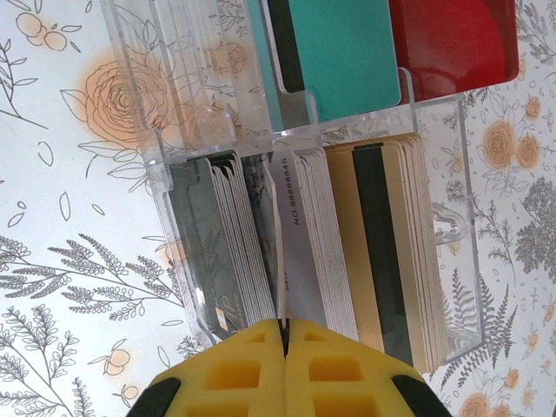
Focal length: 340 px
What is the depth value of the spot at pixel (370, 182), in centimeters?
It's roughly 11.0 centimetres from the lens.
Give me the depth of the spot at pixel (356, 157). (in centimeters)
11.0 centimetres, roughly.
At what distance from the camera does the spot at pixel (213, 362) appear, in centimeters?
Looks like 7.0 centimetres.
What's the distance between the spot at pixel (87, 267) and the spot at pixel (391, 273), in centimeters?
Straight line: 13.9 centimetres.
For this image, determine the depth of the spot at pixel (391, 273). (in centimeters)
About 11.3 centimetres.
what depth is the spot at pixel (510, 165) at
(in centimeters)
That's 29.1 centimetres.
